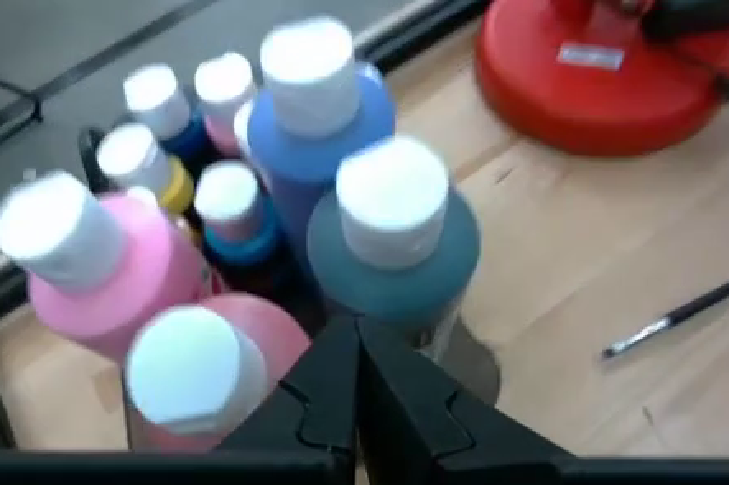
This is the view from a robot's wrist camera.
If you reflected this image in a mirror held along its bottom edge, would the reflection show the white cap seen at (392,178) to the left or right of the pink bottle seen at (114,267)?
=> right
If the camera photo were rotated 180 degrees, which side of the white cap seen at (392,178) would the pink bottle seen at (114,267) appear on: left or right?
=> right
